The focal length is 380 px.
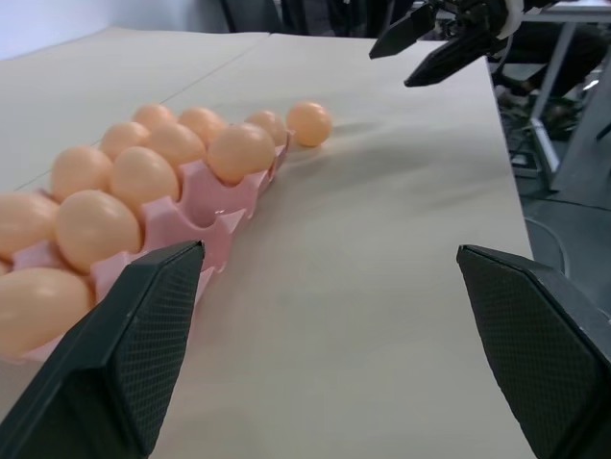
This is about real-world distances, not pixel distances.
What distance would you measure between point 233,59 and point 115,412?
64.4 cm

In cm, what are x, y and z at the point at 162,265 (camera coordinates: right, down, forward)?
(-2.9, 0.7, 7.7)

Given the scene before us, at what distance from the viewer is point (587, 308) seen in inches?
2.56

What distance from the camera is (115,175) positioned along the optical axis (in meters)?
0.212

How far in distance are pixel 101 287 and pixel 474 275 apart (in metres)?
0.160

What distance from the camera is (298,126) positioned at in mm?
319

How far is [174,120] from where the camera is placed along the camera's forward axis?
1.009 feet

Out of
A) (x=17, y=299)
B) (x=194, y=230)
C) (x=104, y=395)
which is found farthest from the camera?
(x=194, y=230)

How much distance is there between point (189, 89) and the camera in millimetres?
503

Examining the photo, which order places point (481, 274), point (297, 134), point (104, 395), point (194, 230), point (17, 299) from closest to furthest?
1. point (104, 395)
2. point (481, 274)
3. point (17, 299)
4. point (194, 230)
5. point (297, 134)

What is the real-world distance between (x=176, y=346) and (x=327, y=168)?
0.258 meters

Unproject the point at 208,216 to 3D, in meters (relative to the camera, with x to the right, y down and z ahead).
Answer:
(-0.061, -0.008, 0.238)

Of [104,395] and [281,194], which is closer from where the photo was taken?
[104,395]

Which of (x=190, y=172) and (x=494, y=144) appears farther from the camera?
(x=494, y=144)

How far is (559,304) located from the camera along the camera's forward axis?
6.5cm

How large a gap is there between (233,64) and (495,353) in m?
0.601

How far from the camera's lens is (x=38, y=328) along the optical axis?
0.504 feet

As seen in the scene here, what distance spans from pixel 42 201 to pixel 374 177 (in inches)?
8.89

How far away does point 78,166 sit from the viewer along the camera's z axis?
0.718ft

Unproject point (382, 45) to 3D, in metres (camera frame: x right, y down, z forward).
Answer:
(0.076, -0.180, 0.370)

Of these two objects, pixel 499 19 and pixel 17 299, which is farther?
pixel 499 19

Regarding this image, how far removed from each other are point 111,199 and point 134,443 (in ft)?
0.529

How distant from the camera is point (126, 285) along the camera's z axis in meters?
0.070
